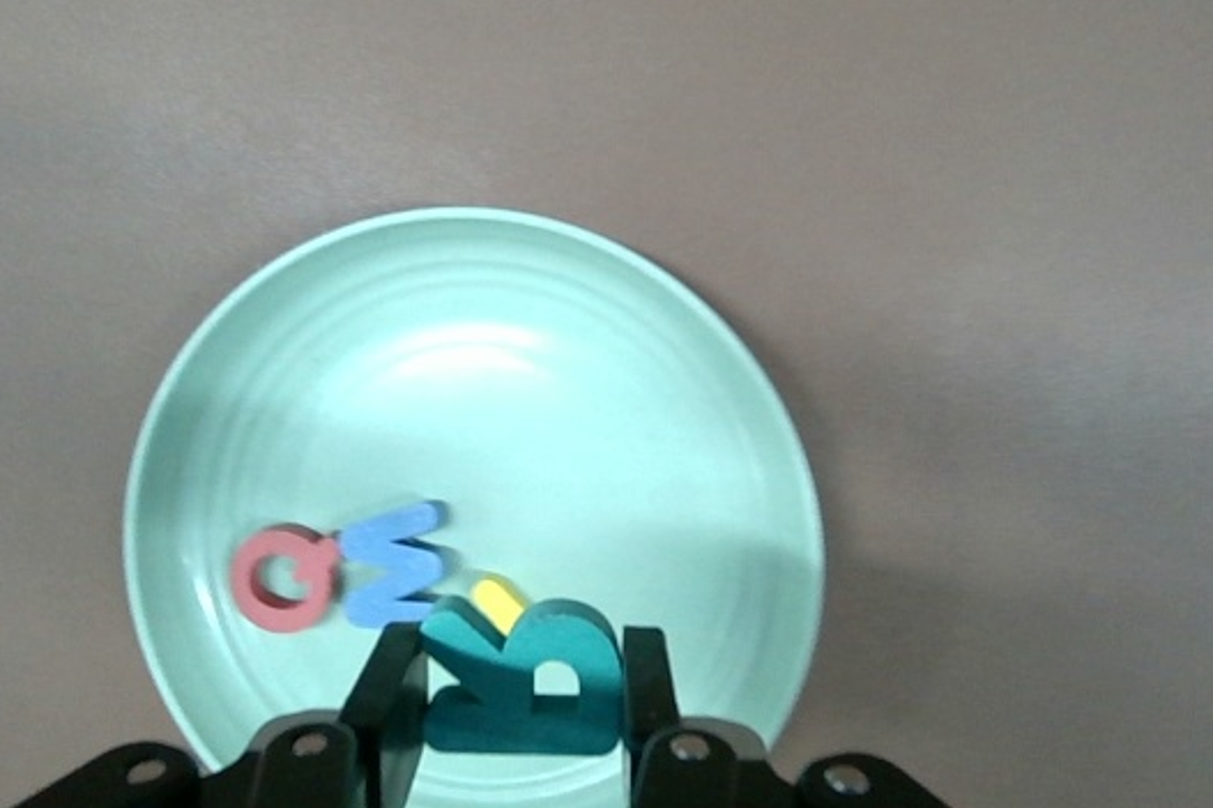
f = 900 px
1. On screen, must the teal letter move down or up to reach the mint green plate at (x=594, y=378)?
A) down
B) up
B
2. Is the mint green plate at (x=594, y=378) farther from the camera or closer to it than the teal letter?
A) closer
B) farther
B
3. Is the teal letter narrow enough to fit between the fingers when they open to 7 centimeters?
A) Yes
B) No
A
